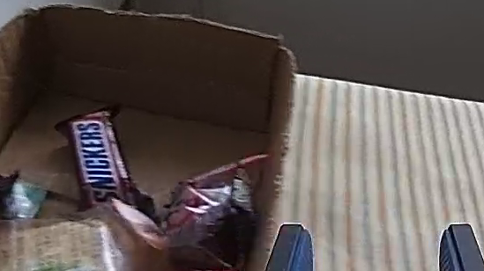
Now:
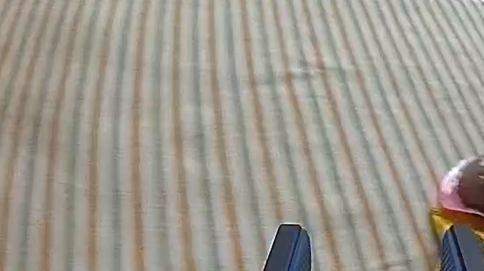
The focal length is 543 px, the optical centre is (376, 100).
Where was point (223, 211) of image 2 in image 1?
out of view
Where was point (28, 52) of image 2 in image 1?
[308, 150]
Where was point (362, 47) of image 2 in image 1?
out of view
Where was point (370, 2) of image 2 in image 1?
out of view
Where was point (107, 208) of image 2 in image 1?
out of view
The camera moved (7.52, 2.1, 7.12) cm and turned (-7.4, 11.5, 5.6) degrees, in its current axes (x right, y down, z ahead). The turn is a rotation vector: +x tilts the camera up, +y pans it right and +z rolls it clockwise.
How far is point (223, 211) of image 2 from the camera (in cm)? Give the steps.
In image 1: out of view, so can't triangulate
Depth by eye ≈ 20.8 cm
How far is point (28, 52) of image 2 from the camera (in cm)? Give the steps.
In image 1: (308, 150)
Lens distortion: too large to triangulate
Depth by eye ≈ 23.5 cm
